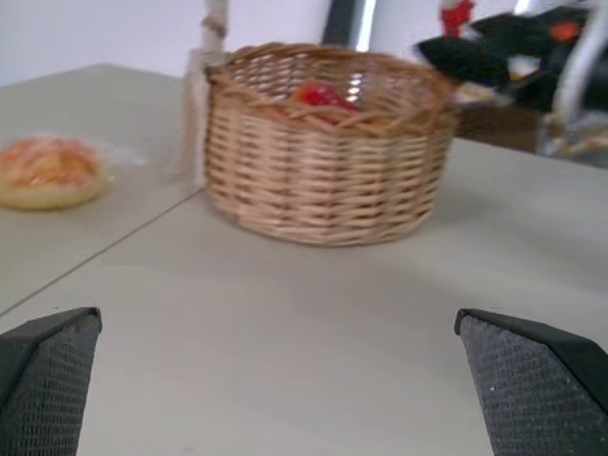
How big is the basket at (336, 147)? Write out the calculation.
Real size ≈ 18.8 cm
Edges: (201, 129), (444, 163)
Size in pixels = √((444 - 201)² + (163 - 129)²) = 245 px
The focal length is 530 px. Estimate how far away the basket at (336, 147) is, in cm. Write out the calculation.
Depth = focal length × real size / size in pixels = 530 × 18.8 / 245 = 40.7 cm
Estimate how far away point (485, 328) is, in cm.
9.5
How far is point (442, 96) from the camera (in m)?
0.410
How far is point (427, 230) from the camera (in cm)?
44.5
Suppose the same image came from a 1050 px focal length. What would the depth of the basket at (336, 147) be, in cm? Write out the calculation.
Depth = focal length × real size / size in pixels = 1050 × 18.8 / 245 = 80.6 cm
